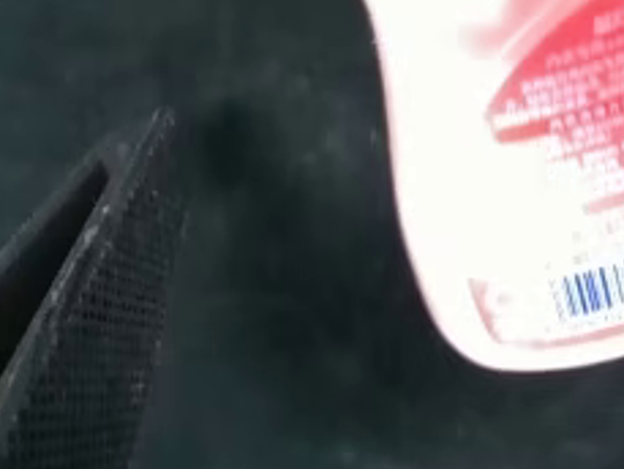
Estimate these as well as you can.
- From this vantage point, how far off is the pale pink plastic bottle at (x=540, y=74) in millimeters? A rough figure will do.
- 109 mm, roughly.
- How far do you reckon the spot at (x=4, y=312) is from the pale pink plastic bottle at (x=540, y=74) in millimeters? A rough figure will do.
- 68 mm or so.
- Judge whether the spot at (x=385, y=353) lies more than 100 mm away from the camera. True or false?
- True
